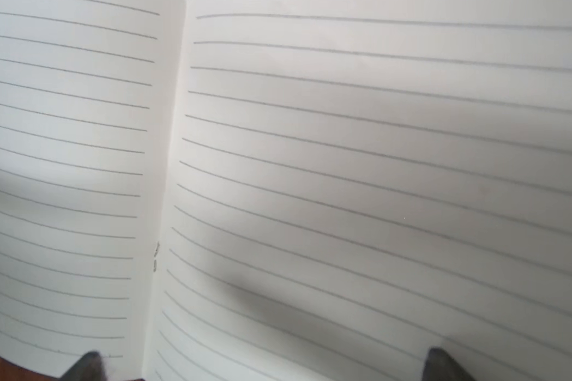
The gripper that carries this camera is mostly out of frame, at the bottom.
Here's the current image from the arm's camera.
Q: how far are the fingertips from the notebook at 314,94?
a) 415 mm
b) 233 mm
c) 73 mm
d) 131 mm
c

